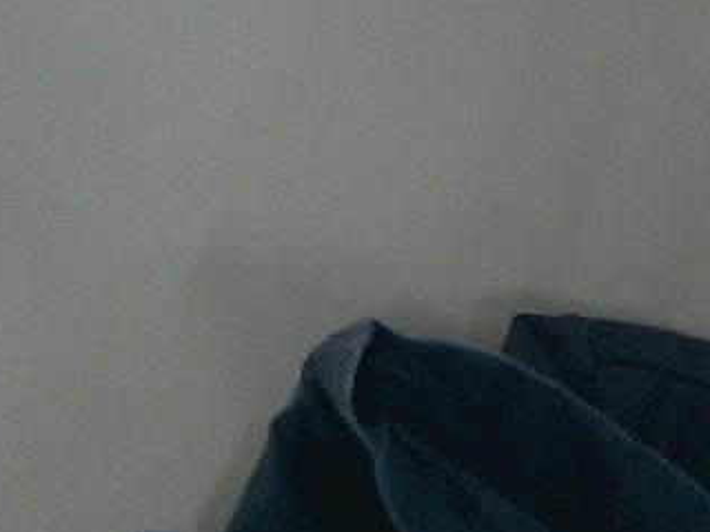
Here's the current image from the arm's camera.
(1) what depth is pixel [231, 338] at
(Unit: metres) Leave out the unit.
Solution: 0.229
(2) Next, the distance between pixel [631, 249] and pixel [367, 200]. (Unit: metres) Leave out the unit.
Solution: 0.072
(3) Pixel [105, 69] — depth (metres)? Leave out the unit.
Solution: 0.231
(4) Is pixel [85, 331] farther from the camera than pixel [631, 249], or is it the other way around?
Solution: pixel [631, 249]
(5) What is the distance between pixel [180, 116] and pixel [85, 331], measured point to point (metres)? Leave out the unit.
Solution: 0.052
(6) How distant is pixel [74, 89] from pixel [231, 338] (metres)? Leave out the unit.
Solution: 0.065
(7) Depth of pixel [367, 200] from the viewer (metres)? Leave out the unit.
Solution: 0.244
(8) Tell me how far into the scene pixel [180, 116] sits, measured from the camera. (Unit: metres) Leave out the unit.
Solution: 0.234
